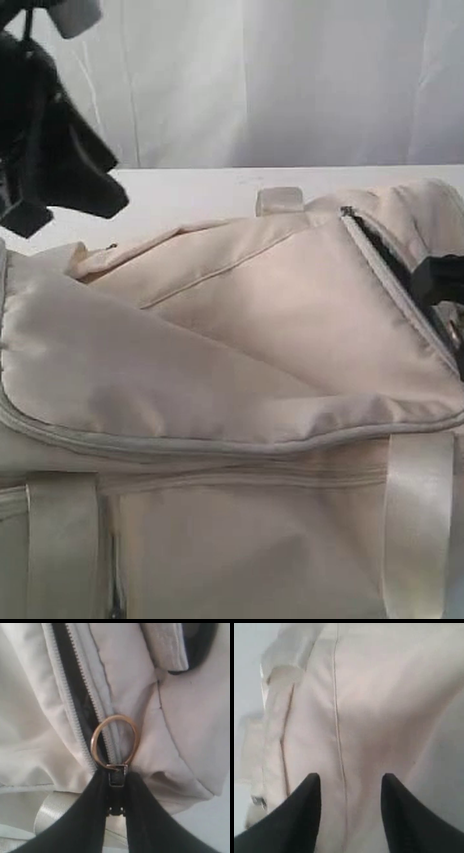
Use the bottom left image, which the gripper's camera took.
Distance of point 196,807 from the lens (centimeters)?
~27.3 cm
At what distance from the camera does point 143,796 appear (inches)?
~3.7 in
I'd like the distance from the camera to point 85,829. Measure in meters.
~0.071 m
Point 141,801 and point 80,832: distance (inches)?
~1.1 in
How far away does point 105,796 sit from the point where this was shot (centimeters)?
~10.2 cm
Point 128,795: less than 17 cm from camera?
yes
